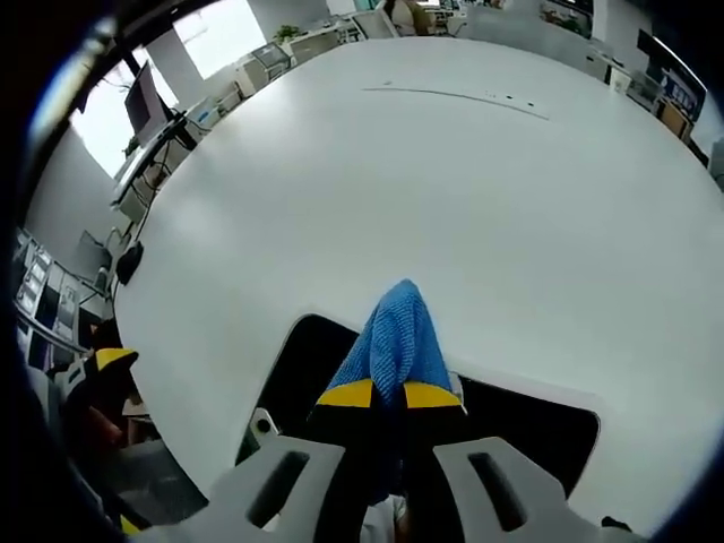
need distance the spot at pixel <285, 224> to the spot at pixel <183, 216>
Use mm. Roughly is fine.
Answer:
229
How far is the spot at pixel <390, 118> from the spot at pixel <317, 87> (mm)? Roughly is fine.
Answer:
275
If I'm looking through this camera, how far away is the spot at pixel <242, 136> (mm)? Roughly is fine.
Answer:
342
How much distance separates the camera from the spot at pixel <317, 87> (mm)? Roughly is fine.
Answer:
378
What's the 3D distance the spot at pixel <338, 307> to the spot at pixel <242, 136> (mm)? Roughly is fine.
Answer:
407
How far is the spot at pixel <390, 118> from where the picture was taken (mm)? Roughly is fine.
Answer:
253
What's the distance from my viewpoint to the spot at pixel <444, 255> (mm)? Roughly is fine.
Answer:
160
